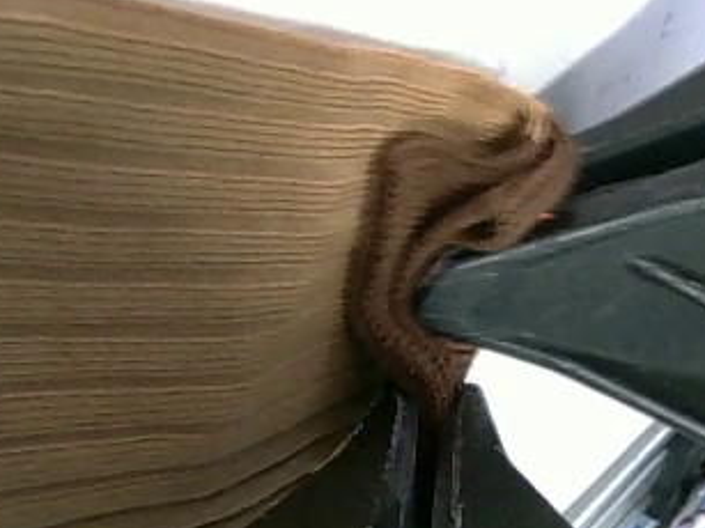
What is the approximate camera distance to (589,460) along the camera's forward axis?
0.981ft

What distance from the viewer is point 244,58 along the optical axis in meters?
0.103

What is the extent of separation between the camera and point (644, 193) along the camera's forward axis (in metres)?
0.140

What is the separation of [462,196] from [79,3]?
0.065 metres

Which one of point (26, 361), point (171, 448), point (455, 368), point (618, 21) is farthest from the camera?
point (618, 21)

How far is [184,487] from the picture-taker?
13.0 cm

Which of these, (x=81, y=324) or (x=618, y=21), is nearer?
(x=81, y=324)

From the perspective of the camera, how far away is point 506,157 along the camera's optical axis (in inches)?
5.32

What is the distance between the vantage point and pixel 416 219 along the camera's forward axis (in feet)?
0.437

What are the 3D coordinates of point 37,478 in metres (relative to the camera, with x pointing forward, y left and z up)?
(0.111, 0.037, -0.025)

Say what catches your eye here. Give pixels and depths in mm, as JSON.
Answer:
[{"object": "sock", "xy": [44, 267], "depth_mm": 99}]

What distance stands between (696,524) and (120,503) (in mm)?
391

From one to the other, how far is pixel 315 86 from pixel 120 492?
0.058 meters

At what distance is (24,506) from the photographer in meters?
0.111

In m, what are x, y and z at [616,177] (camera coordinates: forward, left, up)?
(0.149, -0.045, 0.015)

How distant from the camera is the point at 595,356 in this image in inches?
6.04

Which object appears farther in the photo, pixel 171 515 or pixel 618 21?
pixel 618 21

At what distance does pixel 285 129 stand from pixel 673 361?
0.089 meters
